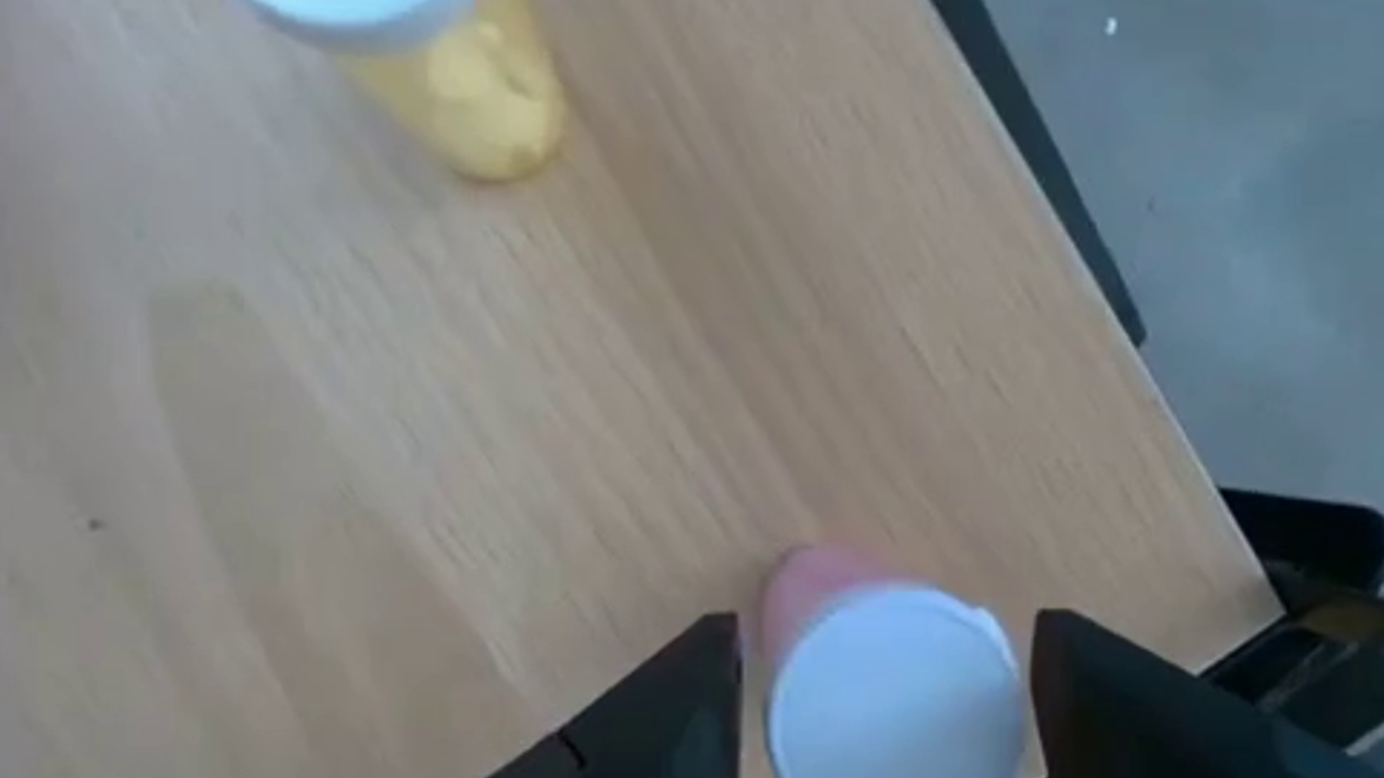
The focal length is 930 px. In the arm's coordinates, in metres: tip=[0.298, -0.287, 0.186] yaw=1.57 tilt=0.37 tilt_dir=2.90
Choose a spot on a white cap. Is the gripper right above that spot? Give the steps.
White cap: pixel (894, 693)
Where the gripper would land: (902, 646)
Gap right in the image ≈ -0.004 m
Gap up in the image ≈ -0.002 m
Image right, in the arm's axes = (cos(yaw), sin(yaw)) = (cos(1.57), sin(1.57)) = (0.001, 1.000)
Image up, in the arm's axes = (-sin(yaw), cos(yaw)) = (-1.000, 0.001)
Move = gap right * image right + gap up * image up = -0.004 * (0.001, 1.000) + (-0.002) * (-1.000, 0.001) = (0.002, -0.004) m
Goal = tip + move = (0.298, -0.287) + (0.002, -0.004) = (0.300, -0.291) m
Distance to move = sqrt(0.002^2 + (-0.004)^2) = 0.004 m
Lined up (within 0.02 m)? 0.004 < 0.02, so yes
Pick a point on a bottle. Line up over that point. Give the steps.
Bottle: pixel (429, 33)
Where the gripper would land: (902, 646)
Gap right in the image ≈ -0.049 m
Gap up in the image ≈ 0.062 m
Image right, in the arm's axes = (cos(yaw), sin(yaw)) = (cos(1.57), sin(1.57)) = (0.001, 1.000)
Image up, in the arm's axes = (-sin(yaw), cos(yaw)) = (-1.000, 0.001)
Move = gap right * image right + gap up * image up = -0.049 * (0.001, 1.000) + 0.062 * (-1.000, 0.001) = (-0.062, -0.049) m
Goal = tip + move = (0.298, -0.287) + (-0.062, -0.049) = (0.236, -0.336) m
Distance to move = sqrt((-0.062)^2 + (-0.049)^2) = 0.079 m
Lined up already (within 0.02 m)? 0.079 >= 0.02, so no
